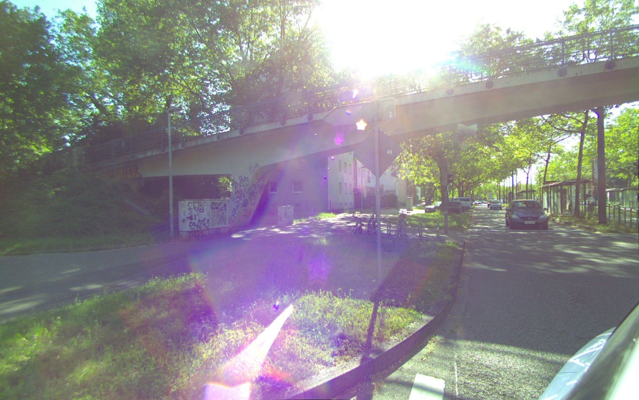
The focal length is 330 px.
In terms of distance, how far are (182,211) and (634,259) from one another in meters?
13.2

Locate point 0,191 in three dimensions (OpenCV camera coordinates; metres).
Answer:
(-15.48, -0.24, 16.26)

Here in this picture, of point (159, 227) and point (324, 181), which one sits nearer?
point (159, 227)

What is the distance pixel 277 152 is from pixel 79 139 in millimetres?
17589

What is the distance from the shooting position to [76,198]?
13.2 m

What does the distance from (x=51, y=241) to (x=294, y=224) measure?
418 inches

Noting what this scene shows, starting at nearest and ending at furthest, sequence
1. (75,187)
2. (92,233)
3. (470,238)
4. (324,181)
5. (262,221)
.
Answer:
(92,233) < (470,238) < (75,187) < (262,221) < (324,181)

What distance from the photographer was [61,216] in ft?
40.5

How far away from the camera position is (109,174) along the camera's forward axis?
19.6m

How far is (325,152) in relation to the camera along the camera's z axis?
1551 cm

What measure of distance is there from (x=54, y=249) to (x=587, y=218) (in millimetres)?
26505

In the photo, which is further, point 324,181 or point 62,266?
point 324,181

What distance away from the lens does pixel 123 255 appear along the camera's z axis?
902 centimetres

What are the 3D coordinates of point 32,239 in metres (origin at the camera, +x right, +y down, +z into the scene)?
(-8.69, 1.29, 10.17)

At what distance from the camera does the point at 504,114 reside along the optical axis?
41.2 feet

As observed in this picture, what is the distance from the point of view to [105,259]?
8506 mm

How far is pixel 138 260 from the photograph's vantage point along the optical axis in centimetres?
833

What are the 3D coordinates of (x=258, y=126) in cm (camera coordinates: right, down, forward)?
(-252, -297, 1464)

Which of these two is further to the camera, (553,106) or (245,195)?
(245,195)

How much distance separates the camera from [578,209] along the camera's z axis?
22321 millimetres

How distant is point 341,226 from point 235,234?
221 inches

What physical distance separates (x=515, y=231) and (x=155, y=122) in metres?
23.6

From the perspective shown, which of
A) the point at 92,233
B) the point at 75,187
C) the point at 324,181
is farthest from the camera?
the point at 324,181
